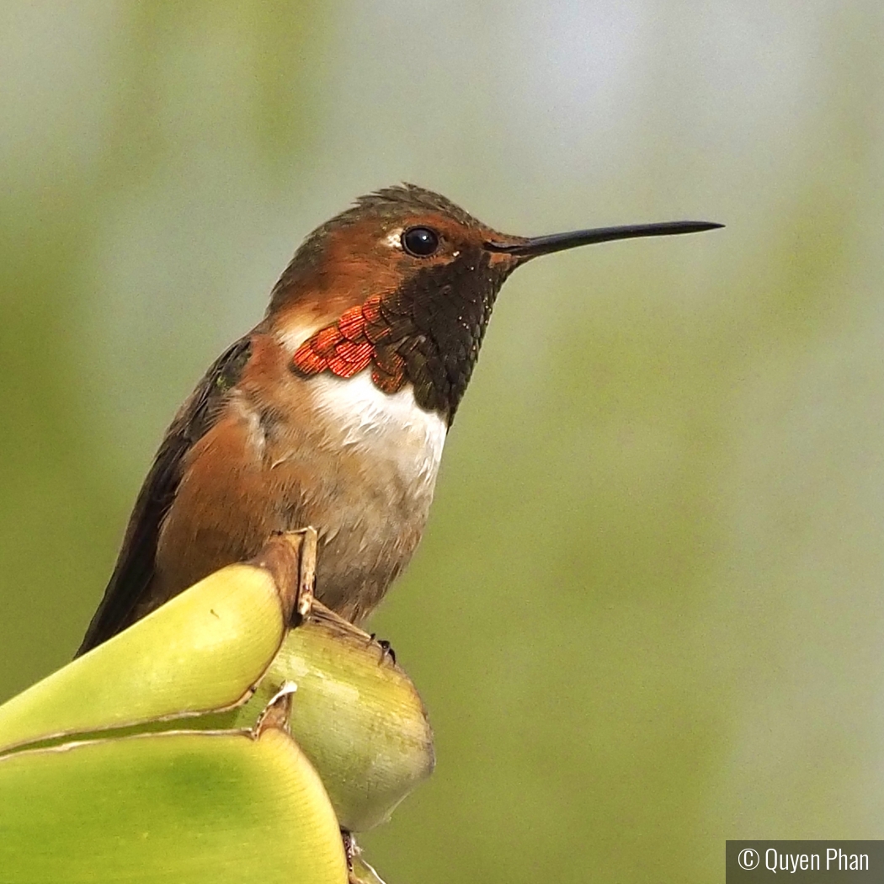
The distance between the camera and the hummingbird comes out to 104 millimetres.
